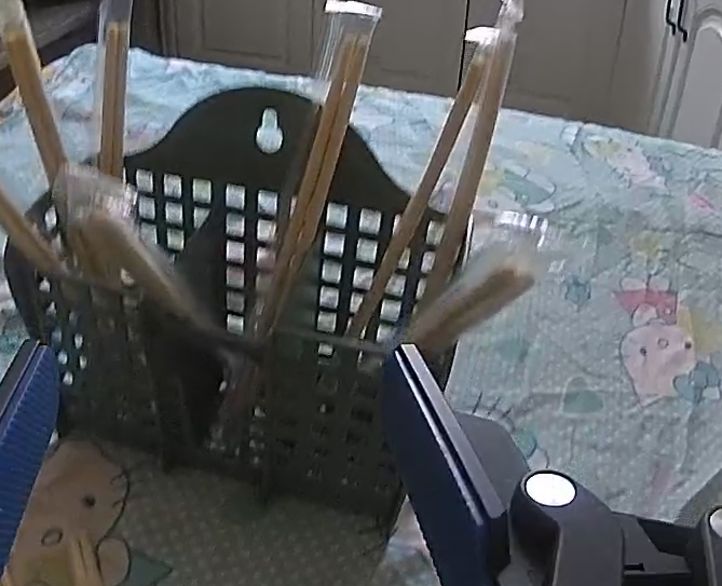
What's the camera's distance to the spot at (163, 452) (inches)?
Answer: 11.5 inches
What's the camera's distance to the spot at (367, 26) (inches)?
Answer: 9.3 inches
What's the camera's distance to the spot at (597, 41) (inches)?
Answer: 61.0 inches
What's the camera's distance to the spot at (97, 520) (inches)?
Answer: 10.6 inches
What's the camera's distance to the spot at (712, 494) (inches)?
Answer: 11.9 inches
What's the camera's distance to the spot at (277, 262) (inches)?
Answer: 10.9 inches
